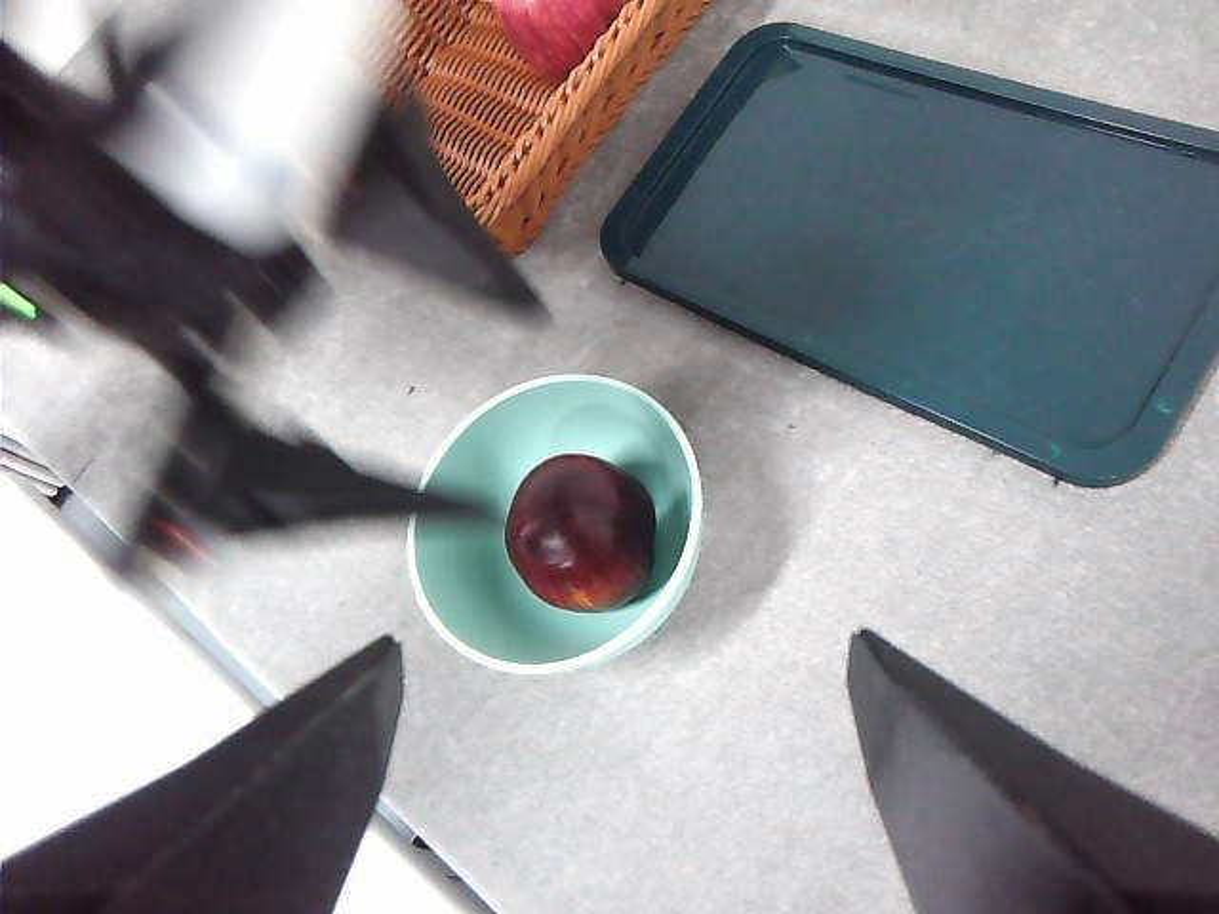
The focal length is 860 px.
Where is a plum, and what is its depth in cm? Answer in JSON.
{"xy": [581, 532], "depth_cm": 30.6}
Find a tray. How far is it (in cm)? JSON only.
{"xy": [934, 229], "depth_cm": 38.1}
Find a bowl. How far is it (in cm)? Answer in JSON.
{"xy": [454, 574], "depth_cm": 33.5}
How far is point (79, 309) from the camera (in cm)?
21.8
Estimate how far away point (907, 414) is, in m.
0.355
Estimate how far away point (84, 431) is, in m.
0.508
